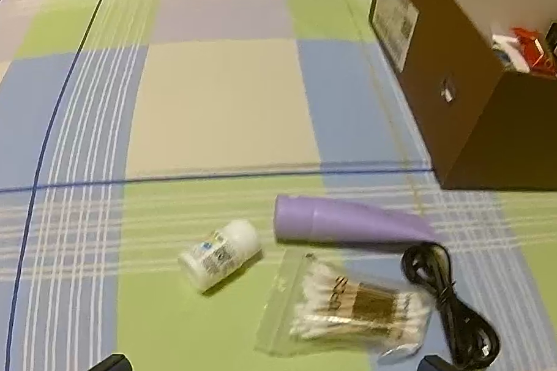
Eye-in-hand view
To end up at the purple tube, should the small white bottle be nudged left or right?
Right.
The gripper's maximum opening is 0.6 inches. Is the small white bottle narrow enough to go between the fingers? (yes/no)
No.
